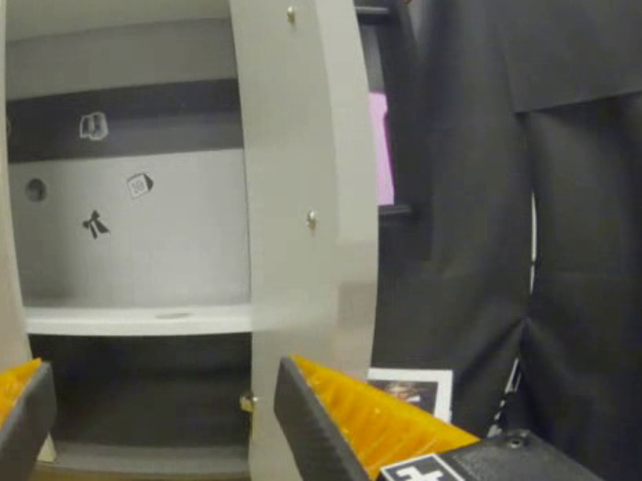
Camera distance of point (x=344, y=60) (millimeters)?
About 140 mm.
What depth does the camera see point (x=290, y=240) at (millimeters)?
About 229 mm.
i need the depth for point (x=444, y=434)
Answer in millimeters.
About 105 mm.
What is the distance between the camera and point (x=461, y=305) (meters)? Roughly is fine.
About 1.08 m.
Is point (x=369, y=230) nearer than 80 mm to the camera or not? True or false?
False.
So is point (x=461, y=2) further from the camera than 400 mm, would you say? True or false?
True.
